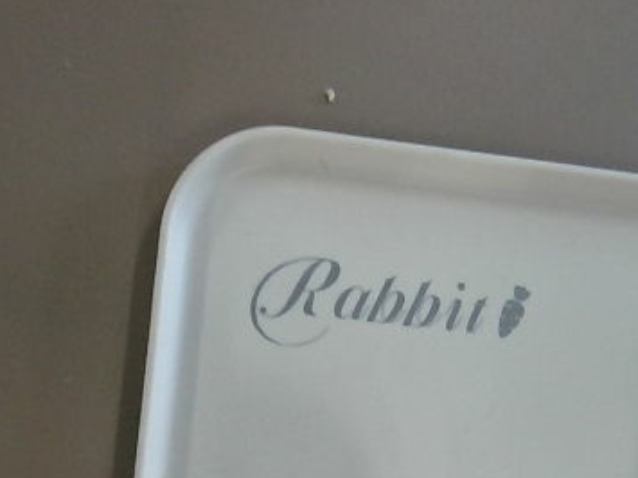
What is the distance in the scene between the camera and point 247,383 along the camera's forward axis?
0.807 feet

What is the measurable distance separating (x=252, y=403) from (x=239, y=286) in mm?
35

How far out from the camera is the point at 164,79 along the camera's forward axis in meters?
0.258

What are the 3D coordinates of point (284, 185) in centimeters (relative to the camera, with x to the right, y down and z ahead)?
(-1.1, -1.6, 25.8)

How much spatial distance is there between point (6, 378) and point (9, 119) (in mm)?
77

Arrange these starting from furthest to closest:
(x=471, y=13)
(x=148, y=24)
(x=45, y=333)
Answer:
(x=471, y=13) > (x=148, y=24) > (x=45, y=333)

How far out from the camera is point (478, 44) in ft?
0.925

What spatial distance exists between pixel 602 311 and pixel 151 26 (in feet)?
0.552

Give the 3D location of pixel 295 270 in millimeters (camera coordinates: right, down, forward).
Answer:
(-7, 10, 255)

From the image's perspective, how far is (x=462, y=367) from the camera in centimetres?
26.0

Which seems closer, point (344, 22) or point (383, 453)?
point (383, 453)

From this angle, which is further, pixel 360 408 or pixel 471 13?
pixel 471 13

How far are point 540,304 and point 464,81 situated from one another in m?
0.076

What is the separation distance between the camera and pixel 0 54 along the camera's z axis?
0.249 m

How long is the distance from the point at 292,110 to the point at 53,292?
92 millimetres

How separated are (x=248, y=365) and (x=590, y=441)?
0.360ft

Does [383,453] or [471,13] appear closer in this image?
[383,453]

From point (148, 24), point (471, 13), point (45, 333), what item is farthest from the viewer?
point (471, 13)

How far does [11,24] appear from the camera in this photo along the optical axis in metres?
0.251

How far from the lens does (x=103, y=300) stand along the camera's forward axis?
0.797ft

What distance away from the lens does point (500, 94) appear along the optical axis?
0.281 m

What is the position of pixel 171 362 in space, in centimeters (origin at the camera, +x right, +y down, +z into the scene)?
(-4.3, 3.6, 24.0)

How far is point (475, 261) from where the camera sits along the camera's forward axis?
0.876ft
